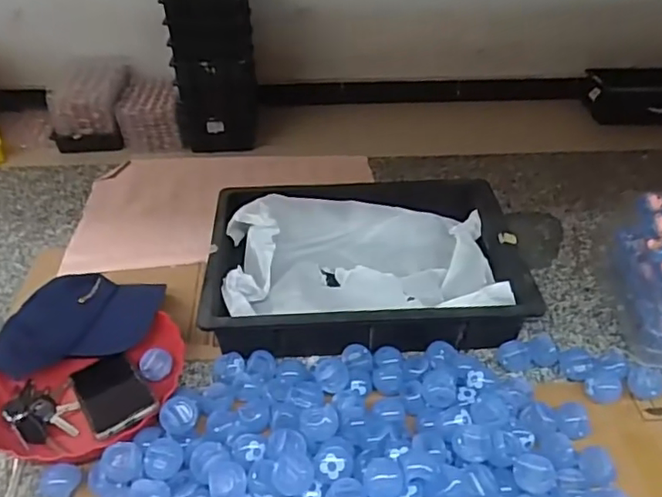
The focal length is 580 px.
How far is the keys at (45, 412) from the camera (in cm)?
72.7
